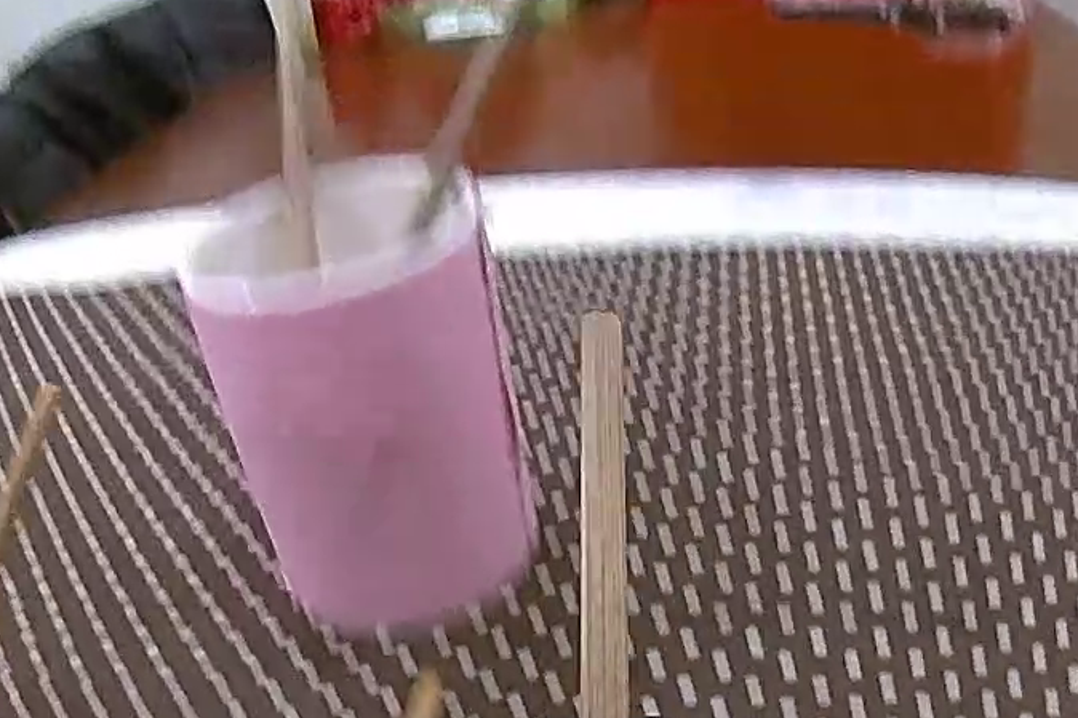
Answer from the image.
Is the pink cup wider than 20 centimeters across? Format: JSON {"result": false}
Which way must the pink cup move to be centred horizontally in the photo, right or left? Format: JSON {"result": "right"}
